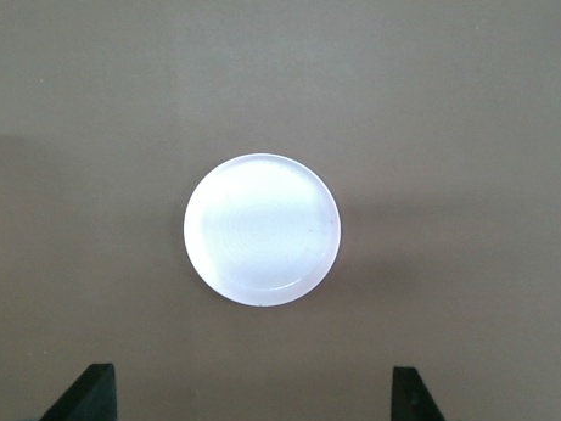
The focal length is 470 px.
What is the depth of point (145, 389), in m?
0.611
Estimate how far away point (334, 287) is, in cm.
58.7
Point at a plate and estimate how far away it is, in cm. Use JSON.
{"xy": [261, 215], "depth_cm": 57.0}
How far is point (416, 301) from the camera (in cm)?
59.0
